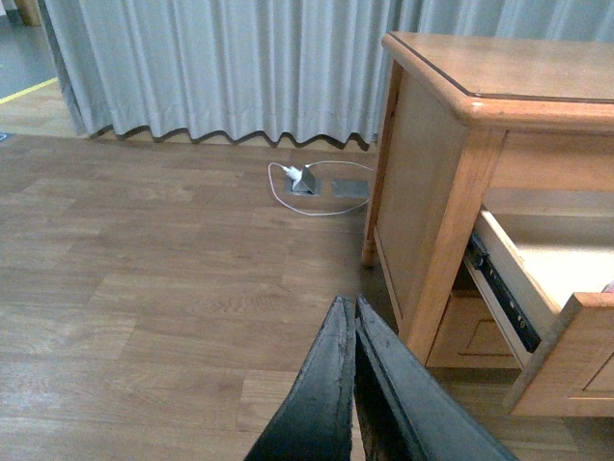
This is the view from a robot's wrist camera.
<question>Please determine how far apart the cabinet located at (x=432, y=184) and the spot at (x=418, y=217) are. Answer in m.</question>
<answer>0.07</answer>
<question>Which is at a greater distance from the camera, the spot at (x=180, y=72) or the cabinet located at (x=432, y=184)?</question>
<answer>spot at (x=180, y=72)</answer>
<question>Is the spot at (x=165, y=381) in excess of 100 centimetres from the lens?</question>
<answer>no</answer>
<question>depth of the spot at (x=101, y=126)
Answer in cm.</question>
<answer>149</answer>
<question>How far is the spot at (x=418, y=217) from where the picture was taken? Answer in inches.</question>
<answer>21</answer>
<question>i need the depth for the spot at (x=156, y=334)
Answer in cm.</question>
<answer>76</answer>
